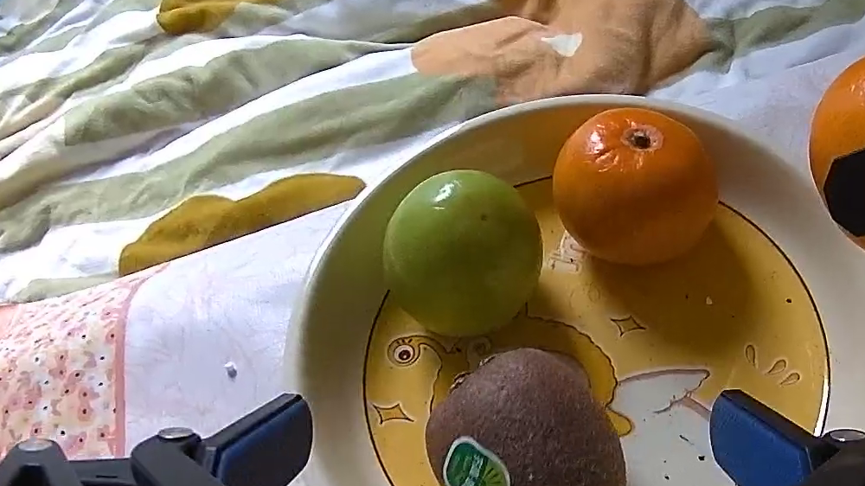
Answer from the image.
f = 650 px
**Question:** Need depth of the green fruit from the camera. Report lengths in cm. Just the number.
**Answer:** 19.9

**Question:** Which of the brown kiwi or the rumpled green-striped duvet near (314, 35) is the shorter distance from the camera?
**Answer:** brown kiwi

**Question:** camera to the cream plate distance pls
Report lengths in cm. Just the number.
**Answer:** 19.4

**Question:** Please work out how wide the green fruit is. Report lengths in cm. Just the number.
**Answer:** 5.3

